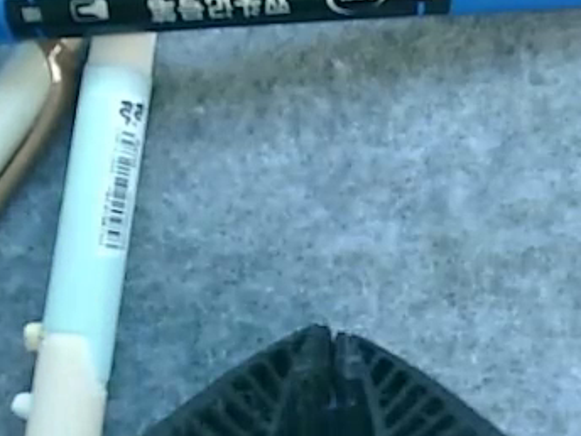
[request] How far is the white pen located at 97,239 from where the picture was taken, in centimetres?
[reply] Close to 14.0 cm.
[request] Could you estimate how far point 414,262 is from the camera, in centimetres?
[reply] It's about 13.8 cm away.
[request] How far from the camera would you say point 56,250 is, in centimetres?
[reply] That's 14.3 cm.
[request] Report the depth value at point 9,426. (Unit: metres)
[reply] Roughly 0.149 m.
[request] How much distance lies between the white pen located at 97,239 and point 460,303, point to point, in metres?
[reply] It's about 0.066 m.
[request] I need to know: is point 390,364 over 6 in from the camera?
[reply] No
